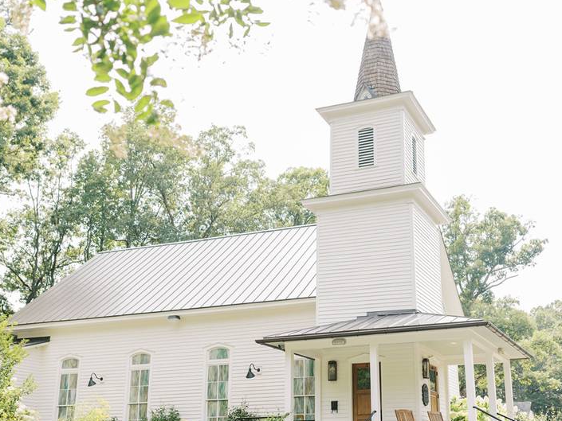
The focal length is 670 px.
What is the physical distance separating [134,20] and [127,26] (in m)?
0.14

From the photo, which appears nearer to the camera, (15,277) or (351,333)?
(351,333)

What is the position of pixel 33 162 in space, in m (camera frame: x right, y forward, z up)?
(-8.83, 24.46, 1.70)

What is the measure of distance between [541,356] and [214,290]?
20.1 meters

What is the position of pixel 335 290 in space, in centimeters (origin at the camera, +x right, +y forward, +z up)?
(134, 1646, -198)

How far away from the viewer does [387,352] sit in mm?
15572

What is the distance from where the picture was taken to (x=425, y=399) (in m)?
15.3

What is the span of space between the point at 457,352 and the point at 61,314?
38.5 ft

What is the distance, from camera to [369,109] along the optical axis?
17.9 metres

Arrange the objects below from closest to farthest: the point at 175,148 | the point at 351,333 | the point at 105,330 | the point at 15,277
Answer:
the point at 175,148, the point at 351,333, the point at 105,330, the point at 15,277

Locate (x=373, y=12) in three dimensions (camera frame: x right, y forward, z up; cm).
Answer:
(40, 290, 86)

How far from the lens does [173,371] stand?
61.1 feet

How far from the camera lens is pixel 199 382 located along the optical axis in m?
18.1

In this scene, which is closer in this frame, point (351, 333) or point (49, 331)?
point (351, 333)

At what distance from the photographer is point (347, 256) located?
656 inches

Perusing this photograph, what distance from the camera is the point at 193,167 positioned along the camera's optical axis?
36.4 meters

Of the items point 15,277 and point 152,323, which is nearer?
point 152,323

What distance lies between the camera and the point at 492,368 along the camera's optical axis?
15903 mm

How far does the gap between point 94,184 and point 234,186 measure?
726 cm

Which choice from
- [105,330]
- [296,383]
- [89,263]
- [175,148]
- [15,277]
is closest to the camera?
[175,148]

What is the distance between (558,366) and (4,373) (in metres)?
39.8

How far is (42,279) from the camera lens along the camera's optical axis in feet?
109

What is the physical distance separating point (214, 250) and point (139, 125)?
682 cm
